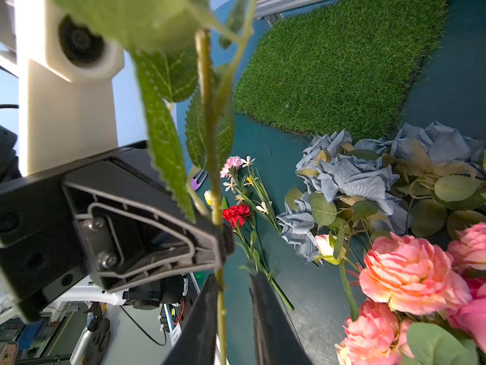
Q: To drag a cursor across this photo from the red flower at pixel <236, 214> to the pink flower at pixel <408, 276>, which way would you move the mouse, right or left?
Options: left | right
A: right
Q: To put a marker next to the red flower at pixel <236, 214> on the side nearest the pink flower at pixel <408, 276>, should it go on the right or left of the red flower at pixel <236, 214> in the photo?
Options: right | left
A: right
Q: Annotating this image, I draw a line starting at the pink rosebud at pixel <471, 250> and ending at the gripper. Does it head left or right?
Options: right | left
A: left
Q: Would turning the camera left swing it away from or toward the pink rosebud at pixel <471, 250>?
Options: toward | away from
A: away from
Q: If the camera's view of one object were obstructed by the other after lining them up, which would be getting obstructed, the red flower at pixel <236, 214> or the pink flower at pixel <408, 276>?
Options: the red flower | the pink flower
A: the red flower
